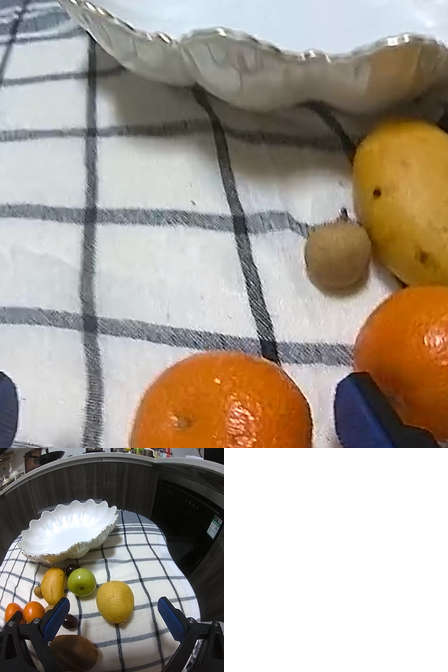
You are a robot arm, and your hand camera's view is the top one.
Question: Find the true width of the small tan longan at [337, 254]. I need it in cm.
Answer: 2.4 centimeters

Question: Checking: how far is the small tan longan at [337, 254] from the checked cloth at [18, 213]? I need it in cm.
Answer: 13.4 centimeters

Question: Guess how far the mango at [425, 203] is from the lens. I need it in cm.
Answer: 14.6 centimeters

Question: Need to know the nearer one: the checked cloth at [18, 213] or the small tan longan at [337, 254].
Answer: the small tan longan

